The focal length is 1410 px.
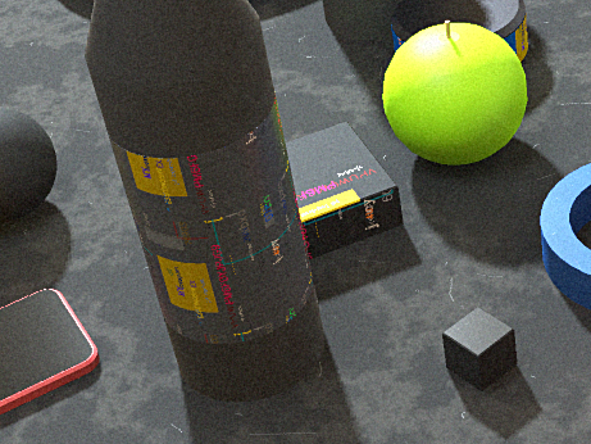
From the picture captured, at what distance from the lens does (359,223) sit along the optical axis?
2.526 feet

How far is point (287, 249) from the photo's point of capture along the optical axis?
65.8cm

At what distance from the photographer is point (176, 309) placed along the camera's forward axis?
2.198 ft

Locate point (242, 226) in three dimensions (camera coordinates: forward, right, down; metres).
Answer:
(0.632, -0.023, 0.002)

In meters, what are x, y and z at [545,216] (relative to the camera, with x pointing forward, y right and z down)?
(0.731, 0.130, -0.003)

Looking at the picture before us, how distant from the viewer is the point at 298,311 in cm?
68.0

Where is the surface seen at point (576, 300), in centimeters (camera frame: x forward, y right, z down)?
(71.1, 14.3, 4.0)

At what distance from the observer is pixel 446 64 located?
2.522 ft

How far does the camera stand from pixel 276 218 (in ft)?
2.11

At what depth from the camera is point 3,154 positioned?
2.623 ft

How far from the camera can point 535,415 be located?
0.66 metres

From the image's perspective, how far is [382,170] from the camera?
2.552 ft
